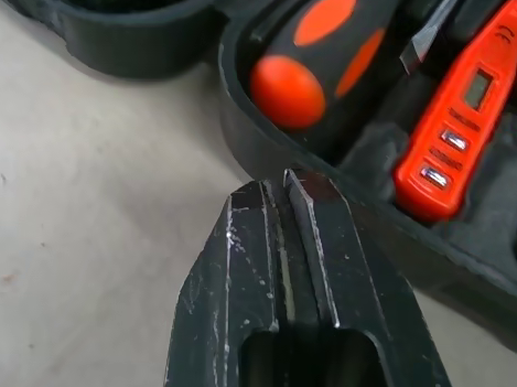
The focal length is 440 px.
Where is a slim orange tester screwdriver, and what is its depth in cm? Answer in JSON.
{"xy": [453, 130], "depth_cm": 11.7}
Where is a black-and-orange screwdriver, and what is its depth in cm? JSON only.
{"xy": [314, 63], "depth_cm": 11.5}
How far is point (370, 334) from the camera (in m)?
0.055
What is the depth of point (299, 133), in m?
0.120
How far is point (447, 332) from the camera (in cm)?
10.2
